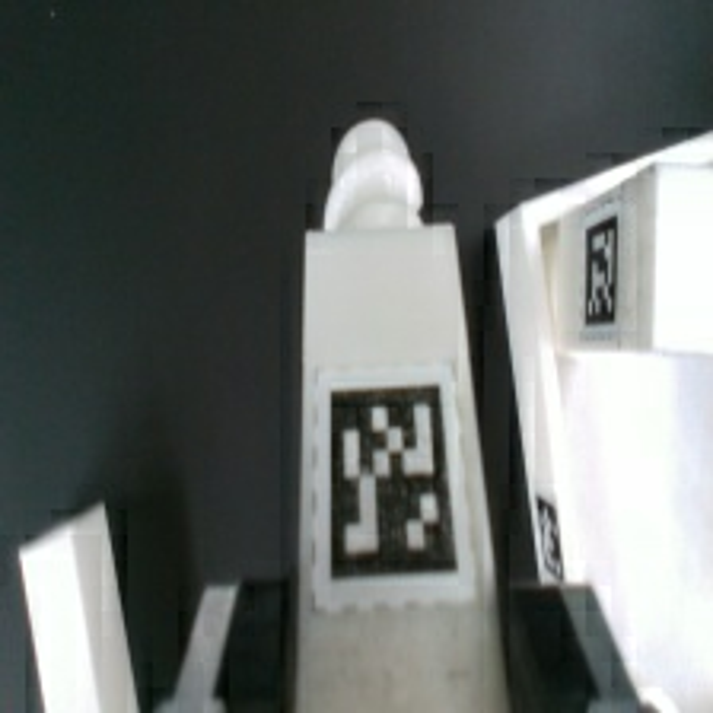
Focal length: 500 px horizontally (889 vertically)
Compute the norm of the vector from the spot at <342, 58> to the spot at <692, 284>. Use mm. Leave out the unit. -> 149
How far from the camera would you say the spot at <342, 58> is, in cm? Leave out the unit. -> 23.0
